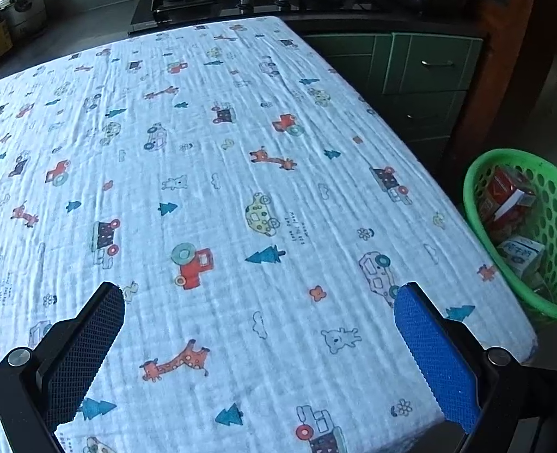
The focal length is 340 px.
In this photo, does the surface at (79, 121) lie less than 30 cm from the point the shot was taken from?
No.
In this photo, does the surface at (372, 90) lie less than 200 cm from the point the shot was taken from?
Yes.
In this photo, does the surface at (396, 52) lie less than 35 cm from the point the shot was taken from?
No.
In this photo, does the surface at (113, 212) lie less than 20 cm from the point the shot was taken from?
No.
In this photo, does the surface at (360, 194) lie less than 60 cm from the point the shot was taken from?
Yes.
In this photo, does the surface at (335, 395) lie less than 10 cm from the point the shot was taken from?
No.
